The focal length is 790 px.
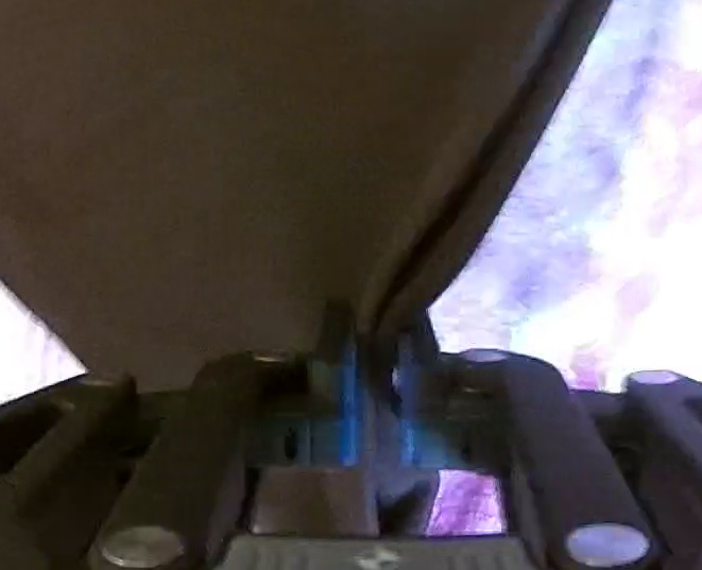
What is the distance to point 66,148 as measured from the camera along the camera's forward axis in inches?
10.13

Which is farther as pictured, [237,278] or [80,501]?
[237,278]

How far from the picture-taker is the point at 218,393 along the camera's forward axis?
0.326 ft

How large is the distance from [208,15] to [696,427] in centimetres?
19.1

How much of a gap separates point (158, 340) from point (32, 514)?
152 millimetres

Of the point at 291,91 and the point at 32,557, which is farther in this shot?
the point at 291,91

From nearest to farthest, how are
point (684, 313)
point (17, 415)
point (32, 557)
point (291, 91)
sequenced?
point (32, 557) < point (17, 415) < point (684, 313) < point (291, 91)

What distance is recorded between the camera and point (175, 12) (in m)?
0.234

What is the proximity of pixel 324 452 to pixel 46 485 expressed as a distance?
4.6cm

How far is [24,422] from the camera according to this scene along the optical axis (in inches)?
3.61

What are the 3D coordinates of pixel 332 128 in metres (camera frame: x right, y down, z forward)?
(-0.005, -0.040, 0.198)

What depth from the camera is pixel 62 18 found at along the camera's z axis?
10.52 inches

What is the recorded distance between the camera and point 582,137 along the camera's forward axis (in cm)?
16.9

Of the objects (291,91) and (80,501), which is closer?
(80,501)

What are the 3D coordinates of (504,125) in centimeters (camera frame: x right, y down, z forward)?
(3.4, -3.5, 17.0)

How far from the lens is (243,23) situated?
21.8cm

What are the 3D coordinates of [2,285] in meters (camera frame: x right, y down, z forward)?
(-0.126, 0.004, 0.268)

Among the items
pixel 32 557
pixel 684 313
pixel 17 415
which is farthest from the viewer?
pixel 684 313

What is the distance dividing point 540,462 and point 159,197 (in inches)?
6.77

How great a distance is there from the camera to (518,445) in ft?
0.282

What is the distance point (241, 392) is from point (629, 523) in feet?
0.172

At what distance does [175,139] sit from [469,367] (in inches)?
5.82

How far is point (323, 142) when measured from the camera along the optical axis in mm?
199
